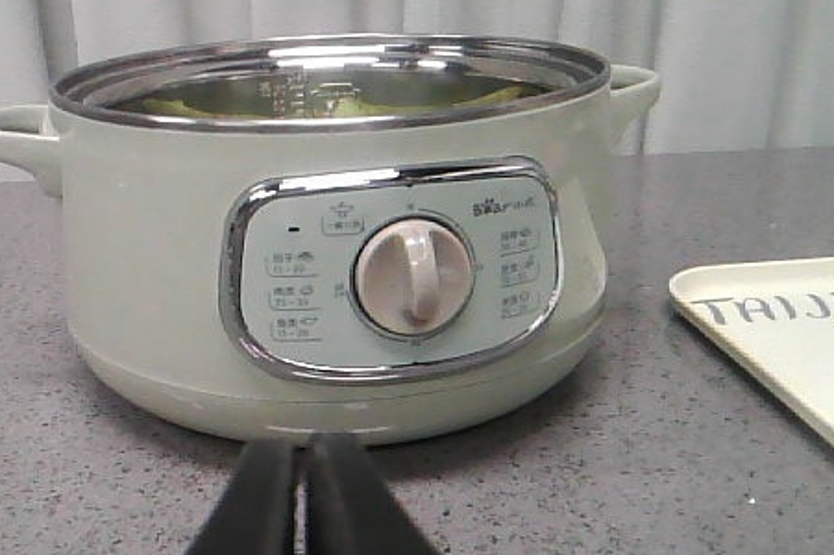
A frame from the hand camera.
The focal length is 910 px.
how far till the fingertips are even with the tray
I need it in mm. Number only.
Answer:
291
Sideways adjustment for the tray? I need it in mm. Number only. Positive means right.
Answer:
254
